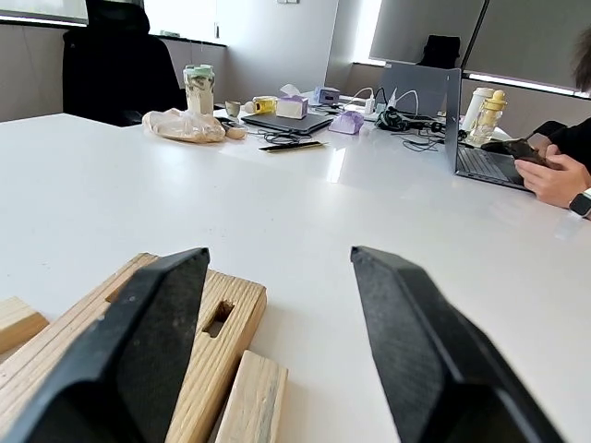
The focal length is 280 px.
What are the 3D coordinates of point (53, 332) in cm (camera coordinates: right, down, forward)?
(-15.3, 6.1, 18.0)

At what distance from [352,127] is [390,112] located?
218 mm

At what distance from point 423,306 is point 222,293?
17.4cm

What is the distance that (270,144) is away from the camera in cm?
69.0

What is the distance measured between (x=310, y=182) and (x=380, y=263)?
44.9 centimetres

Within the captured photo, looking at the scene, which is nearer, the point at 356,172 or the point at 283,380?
the point at 283,380

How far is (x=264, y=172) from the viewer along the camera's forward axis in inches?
21.19

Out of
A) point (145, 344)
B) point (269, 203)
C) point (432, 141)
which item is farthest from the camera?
point (432, 141)

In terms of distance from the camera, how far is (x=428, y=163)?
678mm

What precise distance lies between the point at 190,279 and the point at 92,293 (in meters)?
0.170

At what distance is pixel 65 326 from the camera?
0.606 feet

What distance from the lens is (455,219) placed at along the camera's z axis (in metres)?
0.433

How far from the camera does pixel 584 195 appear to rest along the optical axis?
0.484m

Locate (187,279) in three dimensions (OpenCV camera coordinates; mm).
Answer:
(-31, 13, 85)

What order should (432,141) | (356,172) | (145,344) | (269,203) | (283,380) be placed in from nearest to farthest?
(145,344) → (283,380) → (269,203) → (356,172) → (432,141)

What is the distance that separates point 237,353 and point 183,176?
0.375 metres

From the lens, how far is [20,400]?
14.4 centimetres

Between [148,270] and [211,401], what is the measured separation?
0.111 meters

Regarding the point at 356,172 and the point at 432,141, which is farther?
the point at 432,141

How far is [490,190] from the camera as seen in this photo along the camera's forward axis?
564 mm

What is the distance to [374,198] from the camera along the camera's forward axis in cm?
47.8

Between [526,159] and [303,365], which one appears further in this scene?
[526,159]

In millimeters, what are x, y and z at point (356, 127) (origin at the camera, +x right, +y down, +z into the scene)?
(202, -336, 854)
